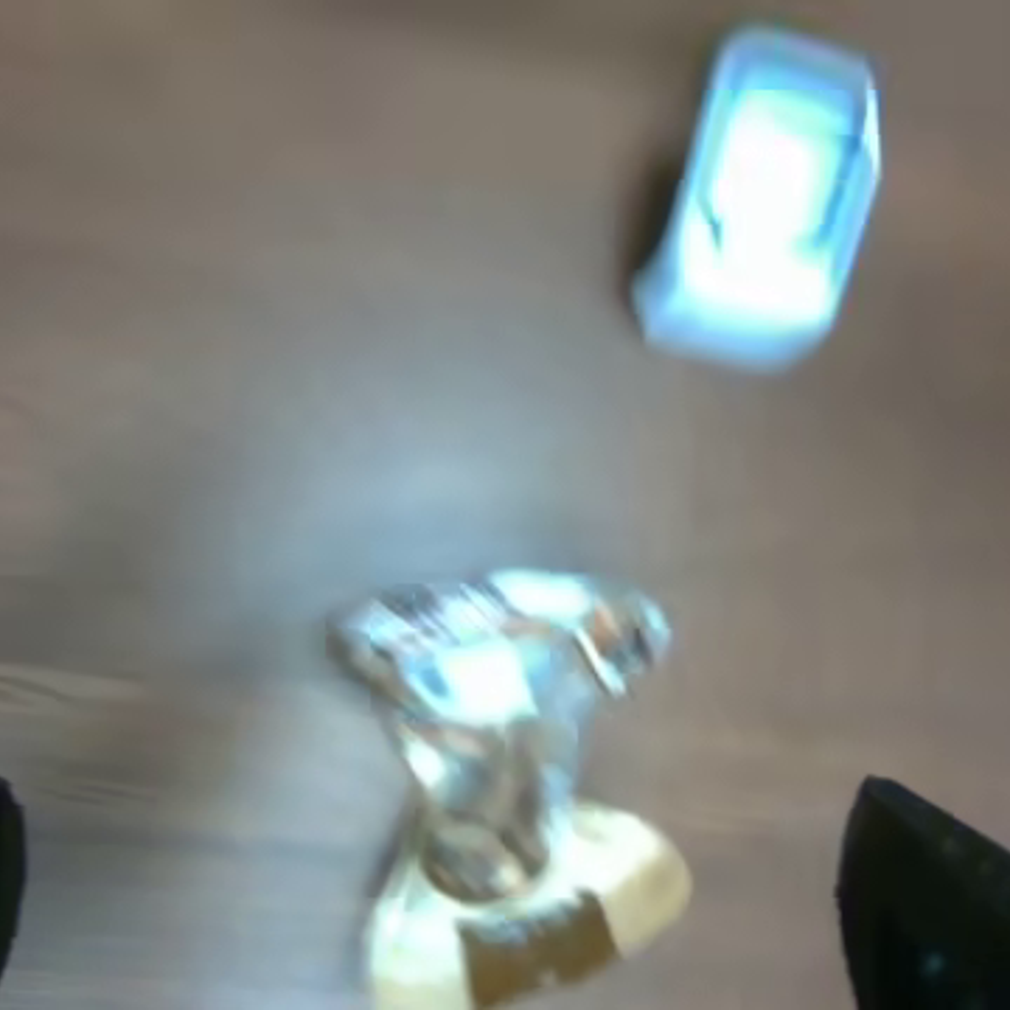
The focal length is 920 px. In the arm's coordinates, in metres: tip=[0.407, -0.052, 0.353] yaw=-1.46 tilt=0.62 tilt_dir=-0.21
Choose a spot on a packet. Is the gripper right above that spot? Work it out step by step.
Packet: at (500, 775)
Where the gripper would land: (250, 665)
Gap right in the picture: about 0.116 m
Gap up in the picture: about -0.050 m
Picture right, in the arm's axes = (cos(yaw), sin(yaw)) = (cos(-1.46), sin(-1.46)) = (0.111, -0.994)
Picture up, in the arm's axes = (-sin(yaw), cos(yaw)) = (0.994, 0.111)
Move = gap right * picture right + gap up * picture up = 0.116 * (0.111, -0.994) + (-0.050) * (0.994, 0.111) = (-0.037, -0.121) m
Goal = tip + move = (0.407, -0.052) + (-0.037, -0.121) = (0.370, -0.173) m
Length of the move = sqrt((-0.037)^2 + (-0.121)^2) = 0.127 m
Lined up (within 0.02 m)? 0.127 >= 0.02, so no
